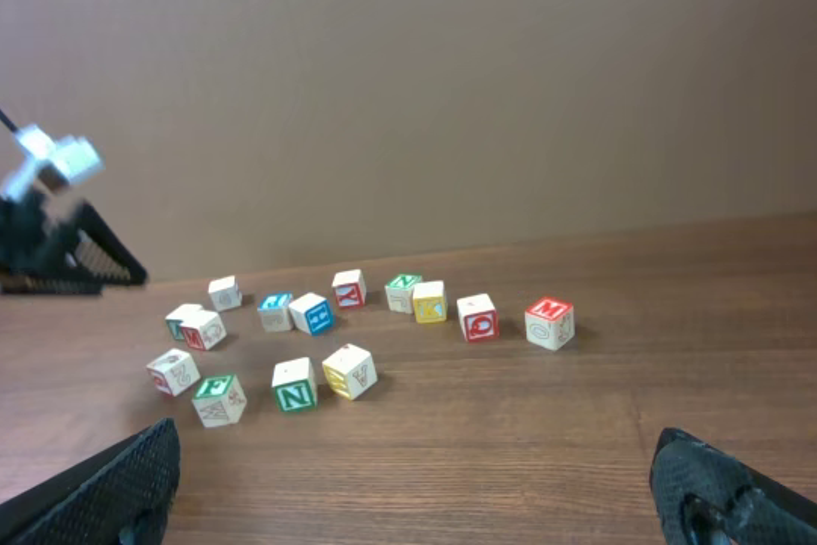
Is the gap between the fingertips and the small pale cube @ (294, 379) smaller than 700 millimetres?
yes
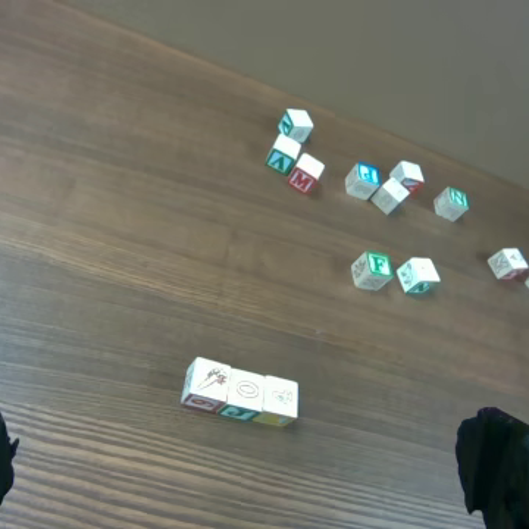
Is the gap between the fingertips and the small pale cube @ (373, 276) smaller than 1000 millimetres?
yes
